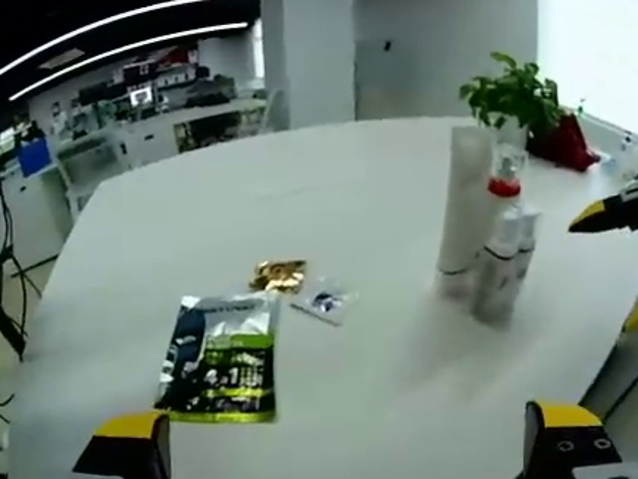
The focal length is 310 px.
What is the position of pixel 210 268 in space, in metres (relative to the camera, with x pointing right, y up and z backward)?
(-0.149, -0.037, -0.410)

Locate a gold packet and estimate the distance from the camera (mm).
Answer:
(278, 272), 392 mm

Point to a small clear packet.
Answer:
(324, 303)

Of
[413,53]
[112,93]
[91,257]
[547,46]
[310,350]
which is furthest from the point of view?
[112,93]

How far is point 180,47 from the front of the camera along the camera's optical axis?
4.210 meters

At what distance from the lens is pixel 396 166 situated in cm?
73.1

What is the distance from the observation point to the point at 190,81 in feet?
14.154

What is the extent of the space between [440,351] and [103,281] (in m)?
0.474

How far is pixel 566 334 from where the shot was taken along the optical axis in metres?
0.257

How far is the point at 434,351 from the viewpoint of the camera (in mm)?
268

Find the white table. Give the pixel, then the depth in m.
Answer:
[350, 400], 0.234 m

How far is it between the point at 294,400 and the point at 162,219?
466 millimetres

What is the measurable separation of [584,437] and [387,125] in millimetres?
1279

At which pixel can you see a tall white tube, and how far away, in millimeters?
(465,200), 273 millimeters

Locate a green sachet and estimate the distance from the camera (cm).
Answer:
(218,354), 27.9 cm

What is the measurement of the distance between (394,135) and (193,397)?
3.335 ft

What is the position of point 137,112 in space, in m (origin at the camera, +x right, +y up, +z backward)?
(-2.925, 2.082, -4.107)

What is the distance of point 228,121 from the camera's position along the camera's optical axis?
10.089ft

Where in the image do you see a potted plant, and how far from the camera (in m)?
(519,99), 0.767 m

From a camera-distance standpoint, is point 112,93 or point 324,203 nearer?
point 324,203

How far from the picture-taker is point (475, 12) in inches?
76.93

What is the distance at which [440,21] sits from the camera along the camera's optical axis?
2.297 metres

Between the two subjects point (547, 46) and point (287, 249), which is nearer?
point (287, 249)
